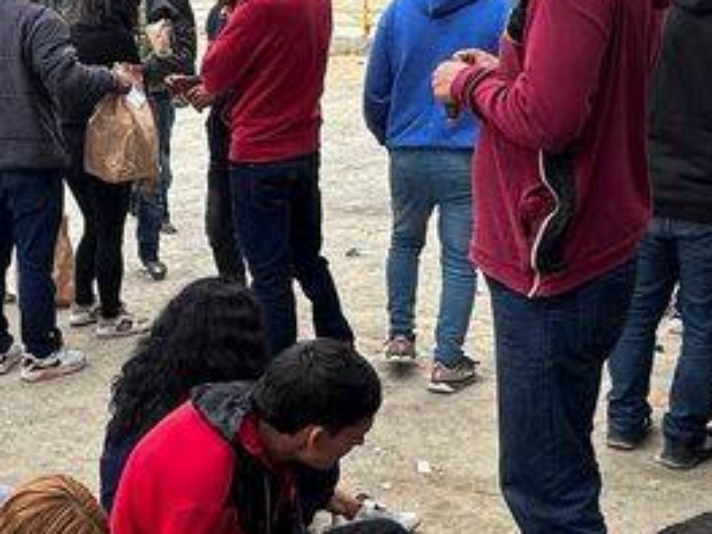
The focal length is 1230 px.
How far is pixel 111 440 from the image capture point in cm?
351

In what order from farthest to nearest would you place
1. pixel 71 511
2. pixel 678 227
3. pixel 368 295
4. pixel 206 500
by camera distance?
1. pixel 368 295
2. pixel 678 227
3. pixel 206 500
4. pixel 71 511

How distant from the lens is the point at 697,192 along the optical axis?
4.39 m

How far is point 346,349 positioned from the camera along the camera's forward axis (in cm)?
290

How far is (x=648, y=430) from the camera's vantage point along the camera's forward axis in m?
5.00

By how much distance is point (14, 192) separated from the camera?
17.6ft

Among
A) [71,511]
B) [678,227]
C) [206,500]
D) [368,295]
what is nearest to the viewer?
[71,511]

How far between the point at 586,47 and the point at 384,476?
2.34 metres

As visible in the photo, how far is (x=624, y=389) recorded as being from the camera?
4.89 meters

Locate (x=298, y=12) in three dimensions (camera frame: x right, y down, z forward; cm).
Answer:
(-23, -98, 479)

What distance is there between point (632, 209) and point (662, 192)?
4.90 feet

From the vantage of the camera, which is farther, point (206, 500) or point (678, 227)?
point (678, 227)

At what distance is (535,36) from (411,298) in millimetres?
2917

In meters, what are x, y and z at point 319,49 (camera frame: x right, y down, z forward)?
(-0.15, -0.87, 4.96)

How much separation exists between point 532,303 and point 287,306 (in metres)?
2.21

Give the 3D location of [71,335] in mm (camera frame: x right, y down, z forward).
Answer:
(-1462, 356, 6209)

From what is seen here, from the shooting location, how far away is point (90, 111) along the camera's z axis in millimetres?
5634

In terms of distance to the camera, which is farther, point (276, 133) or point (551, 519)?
point (276, 133)

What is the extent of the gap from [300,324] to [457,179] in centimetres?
150

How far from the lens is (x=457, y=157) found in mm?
5163

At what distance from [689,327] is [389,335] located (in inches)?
60.3

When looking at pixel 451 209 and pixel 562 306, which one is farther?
pixel 451 209

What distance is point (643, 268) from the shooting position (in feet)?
15.3
